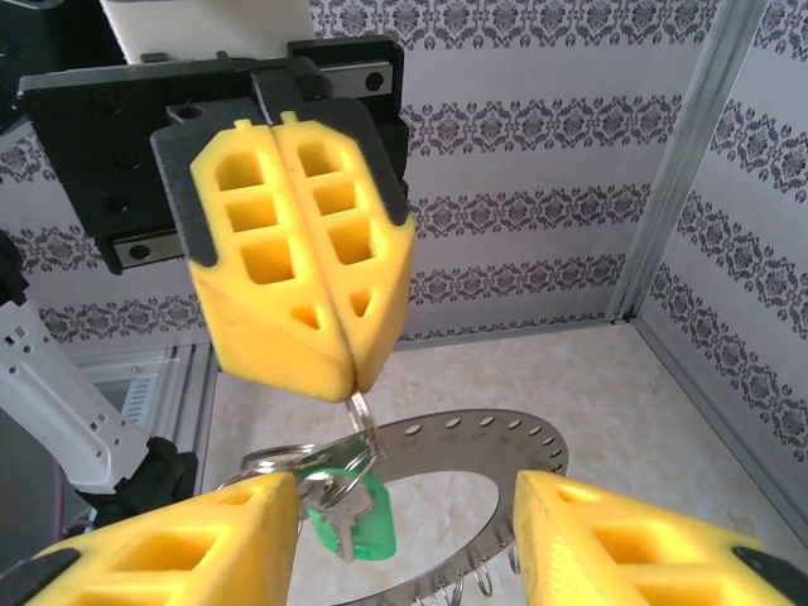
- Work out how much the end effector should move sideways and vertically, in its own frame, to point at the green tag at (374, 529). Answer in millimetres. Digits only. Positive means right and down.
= -8, 31
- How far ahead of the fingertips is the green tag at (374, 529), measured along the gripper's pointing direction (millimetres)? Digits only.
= 19
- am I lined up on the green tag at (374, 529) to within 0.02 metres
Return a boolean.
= False
